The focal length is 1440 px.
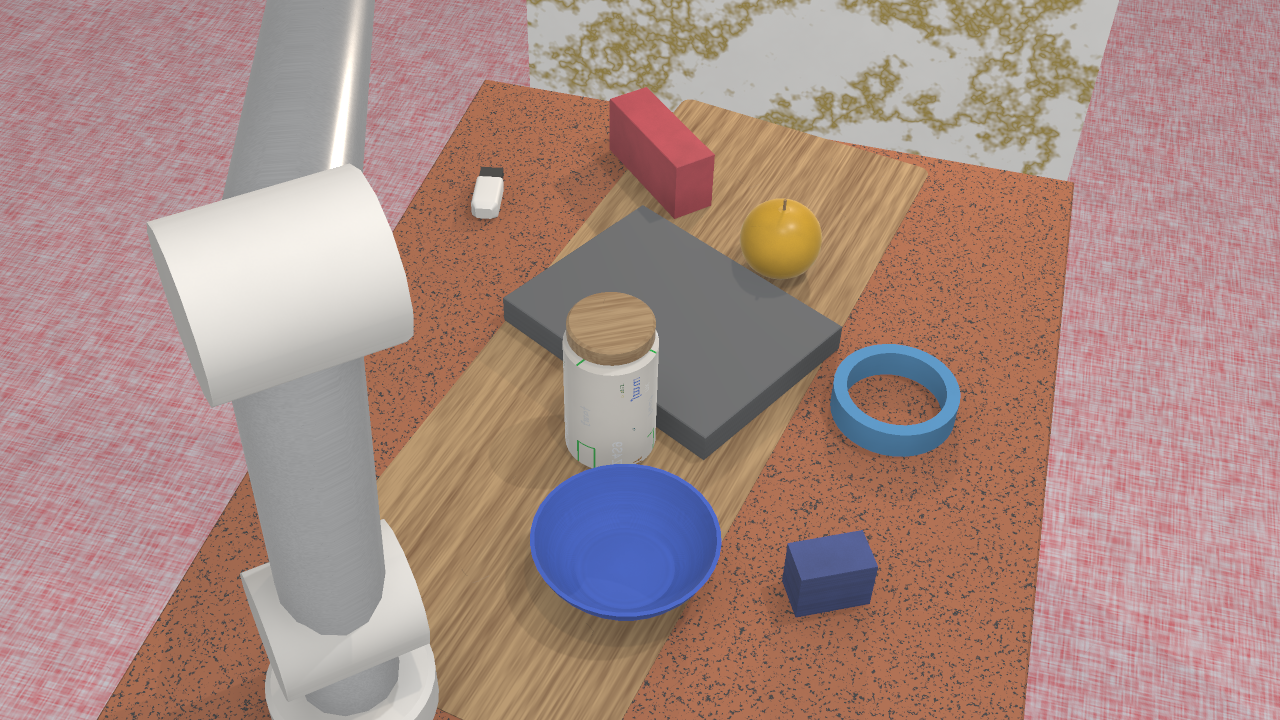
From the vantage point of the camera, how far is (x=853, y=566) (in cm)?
95.9

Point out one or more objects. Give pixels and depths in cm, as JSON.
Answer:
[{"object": "plug", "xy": [488, 193], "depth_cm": 126.7}]

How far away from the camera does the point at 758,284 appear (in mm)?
1176

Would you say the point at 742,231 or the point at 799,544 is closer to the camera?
the point at 799,544

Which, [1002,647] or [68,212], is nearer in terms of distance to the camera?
[1002,647]

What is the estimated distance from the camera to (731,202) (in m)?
1.29

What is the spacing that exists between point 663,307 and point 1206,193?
1.60m

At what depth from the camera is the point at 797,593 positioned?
966mm

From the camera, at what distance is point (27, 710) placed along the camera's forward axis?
1.71 metres

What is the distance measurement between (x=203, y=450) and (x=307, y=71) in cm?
138.5

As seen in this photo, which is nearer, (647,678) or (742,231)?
(647,678)

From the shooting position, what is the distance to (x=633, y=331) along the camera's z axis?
39.00 inches

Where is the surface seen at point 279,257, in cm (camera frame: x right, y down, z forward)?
(-14.3, -4.1, 57.4)

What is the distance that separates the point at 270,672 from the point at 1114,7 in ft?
3.21

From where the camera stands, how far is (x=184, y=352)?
212.8 centimetres

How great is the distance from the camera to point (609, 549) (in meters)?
1.01

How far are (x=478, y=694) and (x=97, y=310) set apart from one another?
1.47 meters

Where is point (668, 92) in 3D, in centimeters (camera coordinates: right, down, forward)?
(3.1, -29.1, 157.0)
